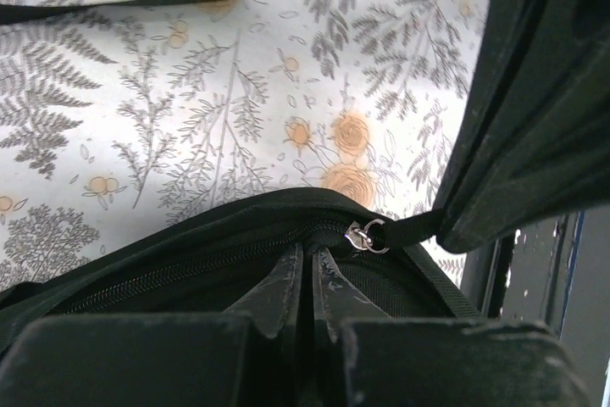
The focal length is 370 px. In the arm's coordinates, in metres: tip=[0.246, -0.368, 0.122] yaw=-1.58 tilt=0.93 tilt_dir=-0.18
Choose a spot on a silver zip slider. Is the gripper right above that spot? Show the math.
Silver zip slider: at (363, 237)
Spot straight below the gripper: (276, 240)
Offset right in the picture ≈ 0.018 m
Offset up in the picture ≈ 0.007 m
Picture right, in the arm's axes = (cos(yaw), sin(yaw)) = (cos(-1.58), sin(-1.58)) = (-0.009, -1.000)
Picture up, in the arm's axes = (-sin(yaw), cos(yaw)) = (1.000, -0.009)
Move = offset right · picture right + offset up · picture up = 0.018 · (-0.009, -1.000) + 0.007 · (1.000, -0.009) = (0.007, -0.018) m
New position = tip + move = (0.246, -0.368) + (0.007, -0.018) = (0.253, -0.386) m
Length of the move = √(0.007² + (-0.018)²) = 0.019 m
Lined up (within 0.02 m)? 0.019 < 0.02, so yes
